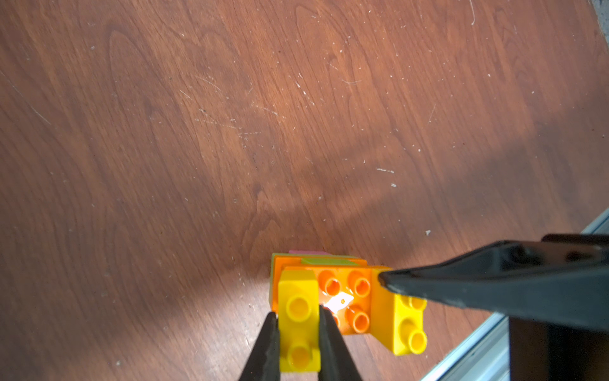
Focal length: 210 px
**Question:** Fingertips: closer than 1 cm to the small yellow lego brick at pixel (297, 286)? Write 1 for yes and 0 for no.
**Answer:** 0

